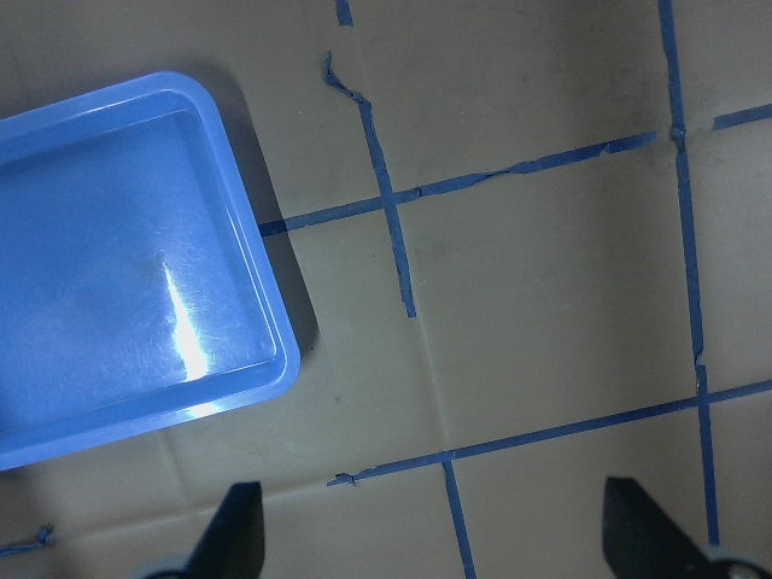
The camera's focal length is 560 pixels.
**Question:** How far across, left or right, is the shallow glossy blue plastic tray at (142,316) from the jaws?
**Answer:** 0.221 metres to the left, approximately.

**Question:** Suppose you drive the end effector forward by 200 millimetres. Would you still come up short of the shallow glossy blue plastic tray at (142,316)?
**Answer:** Yes.

